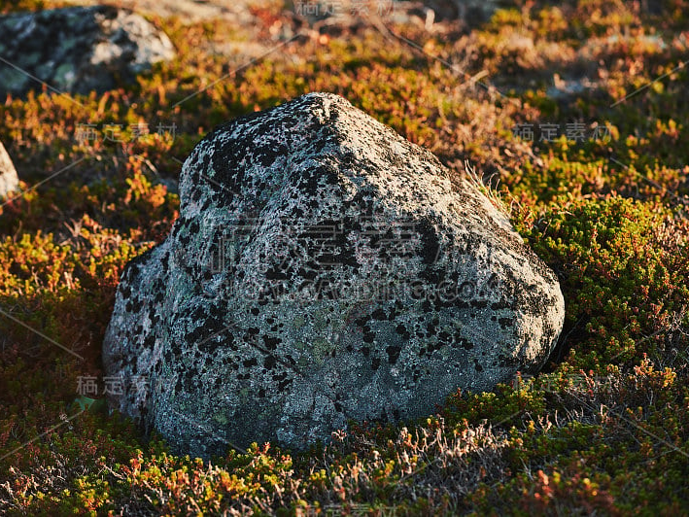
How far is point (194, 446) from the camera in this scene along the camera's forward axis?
4.45 meters

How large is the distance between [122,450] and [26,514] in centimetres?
72

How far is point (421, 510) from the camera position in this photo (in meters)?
3.50

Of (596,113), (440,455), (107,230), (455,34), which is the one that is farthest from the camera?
(455,34)

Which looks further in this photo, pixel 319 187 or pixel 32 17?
pixel 32 17

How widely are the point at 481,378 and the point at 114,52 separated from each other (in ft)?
27.8

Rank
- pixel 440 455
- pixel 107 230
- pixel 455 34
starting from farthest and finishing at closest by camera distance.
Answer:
pixel 455 34 > pixel 107 230 > pixel 440 455

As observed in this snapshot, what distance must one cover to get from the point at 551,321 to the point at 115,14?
357 inches

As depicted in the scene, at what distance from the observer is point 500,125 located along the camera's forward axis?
26.6 feet

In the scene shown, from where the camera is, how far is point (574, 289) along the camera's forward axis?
16.9 ft

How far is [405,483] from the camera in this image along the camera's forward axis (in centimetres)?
368

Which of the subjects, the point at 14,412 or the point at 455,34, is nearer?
the point at 14,412

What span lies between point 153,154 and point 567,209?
5.37m

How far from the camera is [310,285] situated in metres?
4.37

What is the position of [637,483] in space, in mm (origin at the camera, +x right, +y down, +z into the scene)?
(1724, 1322, 3516)

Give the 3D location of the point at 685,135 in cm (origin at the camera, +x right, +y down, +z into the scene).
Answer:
(454, -164, 797)

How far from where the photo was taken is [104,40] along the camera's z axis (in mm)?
9922

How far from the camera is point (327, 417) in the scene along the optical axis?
438cm

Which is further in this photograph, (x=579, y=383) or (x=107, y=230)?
(x=107, y=230)

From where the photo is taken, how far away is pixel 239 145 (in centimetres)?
501

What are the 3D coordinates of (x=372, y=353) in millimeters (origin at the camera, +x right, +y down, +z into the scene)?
(206, 692, 4378)

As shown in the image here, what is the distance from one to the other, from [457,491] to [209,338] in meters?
2.06

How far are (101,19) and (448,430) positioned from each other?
9.19m
